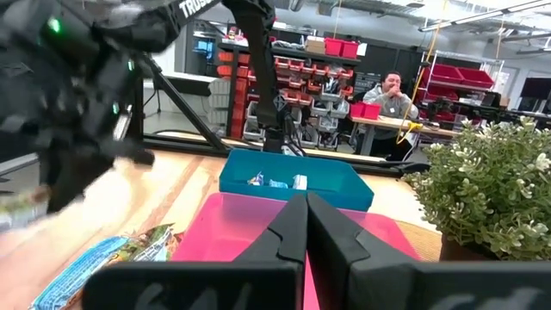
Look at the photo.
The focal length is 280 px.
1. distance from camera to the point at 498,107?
Roughly 127.6 inches from the viewpoint.
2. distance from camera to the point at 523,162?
Roughly 10.6 inches from the viewpoint.
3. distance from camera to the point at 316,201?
Roughly 3.7 inches from the viewpoint.
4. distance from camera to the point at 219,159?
Roughly 27.1 inches from the viewpoint.
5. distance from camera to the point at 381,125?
Roughly 84.6 inches from the viewpoint.
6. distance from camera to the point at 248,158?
Roughly 22.3 inches from the viewpoint.
